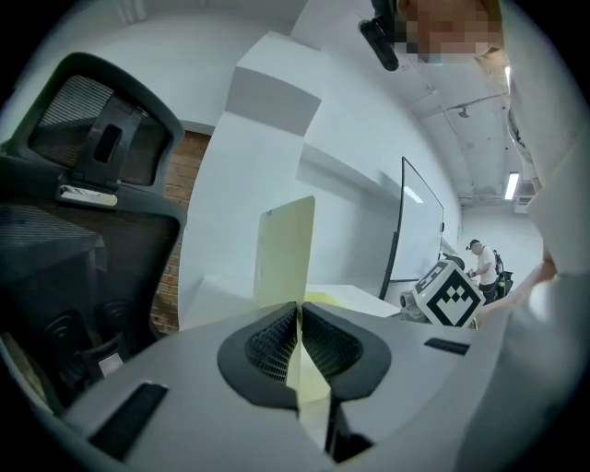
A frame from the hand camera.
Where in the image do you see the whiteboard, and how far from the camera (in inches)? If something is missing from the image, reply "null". (418, 230), 35.2 in
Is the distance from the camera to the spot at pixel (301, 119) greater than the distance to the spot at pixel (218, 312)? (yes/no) Yes
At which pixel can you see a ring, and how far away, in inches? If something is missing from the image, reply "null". null
